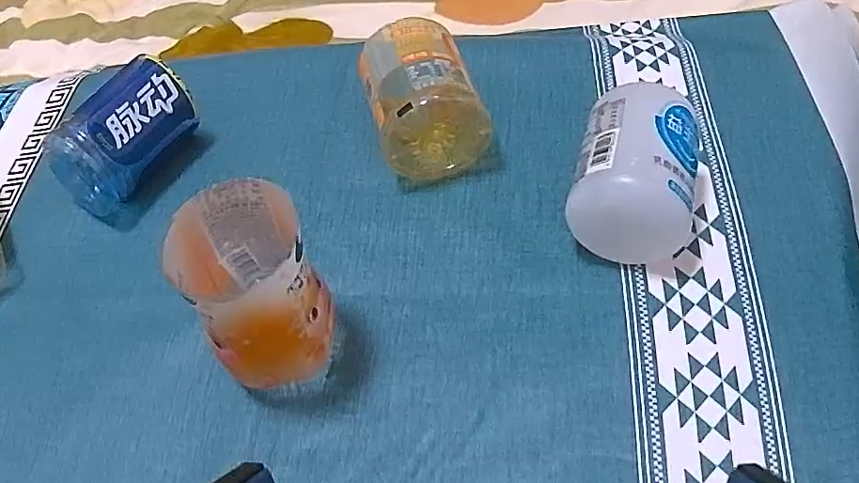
### gripper aperture needed for the white cup near x=635, y=174? (in cm)
The white cup near x=635, y=174: about 5.7 centimeters.

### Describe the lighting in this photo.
Bright enough, with soft shadows

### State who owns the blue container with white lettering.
I can't tell who owns it from a photo.

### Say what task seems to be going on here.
A gripper seems to be about to pick up or sort the plastic containers on the cloth.

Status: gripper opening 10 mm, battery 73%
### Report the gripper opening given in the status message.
10 mm

### Guess how far the blue cup near x=124, y=136 is from the lens. (in cm)
About 34.9 centimeters from the camera.

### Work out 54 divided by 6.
9

